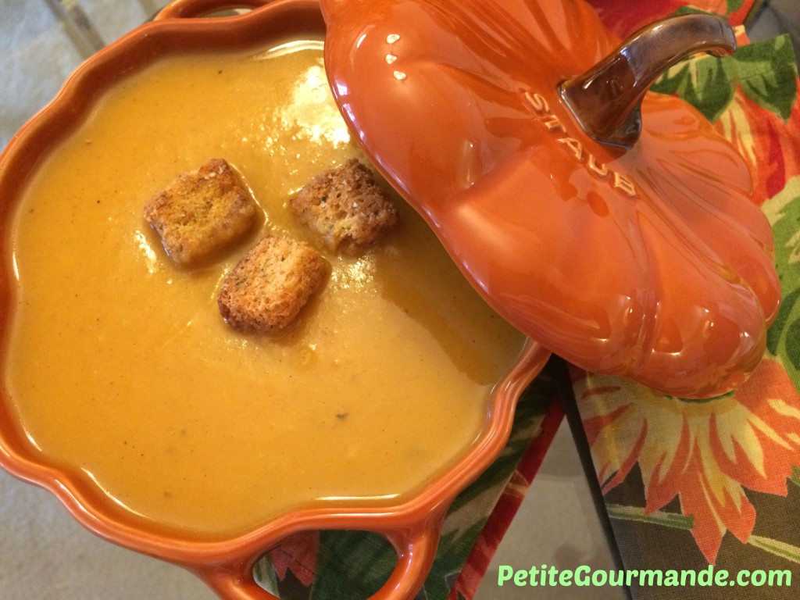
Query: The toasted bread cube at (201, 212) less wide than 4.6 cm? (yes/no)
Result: Yes.
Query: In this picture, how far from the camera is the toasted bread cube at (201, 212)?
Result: 17.5 cm.
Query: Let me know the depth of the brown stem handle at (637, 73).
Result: 14.5 cm.
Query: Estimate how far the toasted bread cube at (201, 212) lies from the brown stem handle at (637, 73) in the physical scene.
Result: 9.0 cm.
